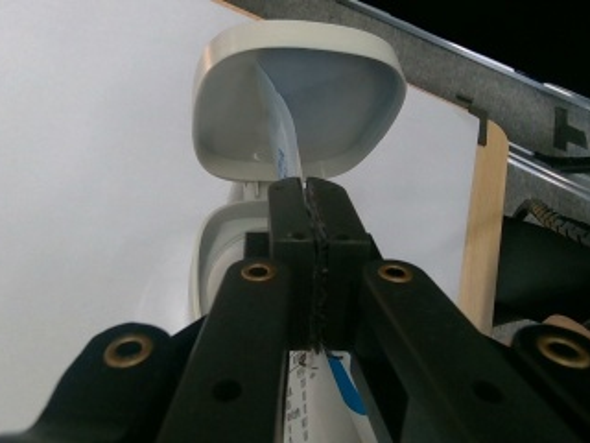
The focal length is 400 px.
camera to the open lid at (301, 93) distance pls
(A) 0.142 m (B) 0.081 m
=> A
How much distance separates the camera from the point at (550, 131)?
(A) 1.361 m (B) 0.805 m
=> A
whats closer to the camera the point at (148, 279) or the point at (472, 251)
(A) the point at (148, 279) (B) the point at (472, 251)
=> A
Assess if the point at (544, 58) is at a larger distance from the camera than the point at (249, 275).
(A) No (B) Yes
=> B
Between the point at (544, 58) and the open lid at (301, 93), how far is it?
(A) 1.479 m (B) 2.525 m (C) 4.313 m
=> A
camera to the point at (4, 78) distance pls
(A) 0.560 m (B) 0.283 m (C) 2.196 m (D) 1.109 m
=> B
Distance from the point at (4, 78) to the point at (21, 107)?
(A) 0.030 m (B) 0.105 m (C) 0.056 m
=> A
Let me know whether the point at (21, 107) is farther from the camera than 0.6 m.
(A) No (B) Yes
=> A
